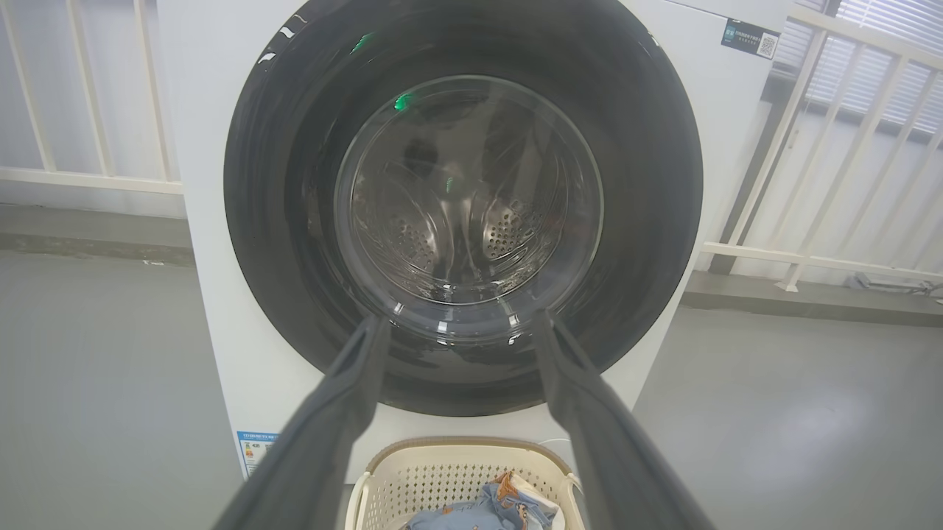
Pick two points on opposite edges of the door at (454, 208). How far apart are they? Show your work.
True size: about 46.3 cm
Endpoints: (226, 208), (700, 208)
Size in the image = 700 - 226 = 474 px
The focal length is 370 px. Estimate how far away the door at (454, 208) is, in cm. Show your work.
Depth = focal length * true size / size in the image = 370 * 46.3 / 474 = 36.1 cm
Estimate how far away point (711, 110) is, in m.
0.375
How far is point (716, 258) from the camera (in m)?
1.574
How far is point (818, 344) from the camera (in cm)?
119.3
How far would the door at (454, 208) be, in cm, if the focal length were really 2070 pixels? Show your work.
Depth = focal length * true size / size in the image = 2070 * 46.3 / 474 = 202.2 cm
